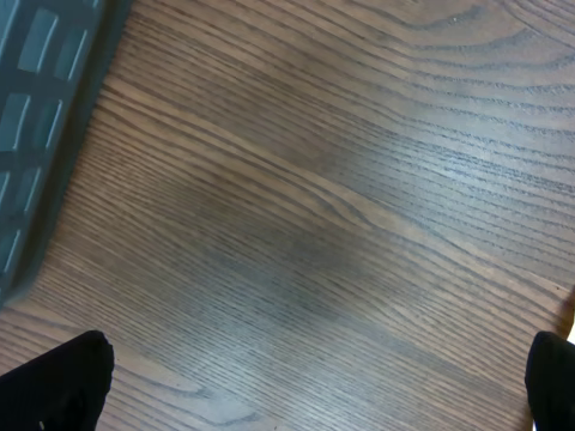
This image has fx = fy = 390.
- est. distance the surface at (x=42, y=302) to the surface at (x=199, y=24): 20.9 cm.
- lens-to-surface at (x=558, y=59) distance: 20.4 cm.
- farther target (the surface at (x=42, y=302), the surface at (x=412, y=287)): The surface at (x=42, y=302).
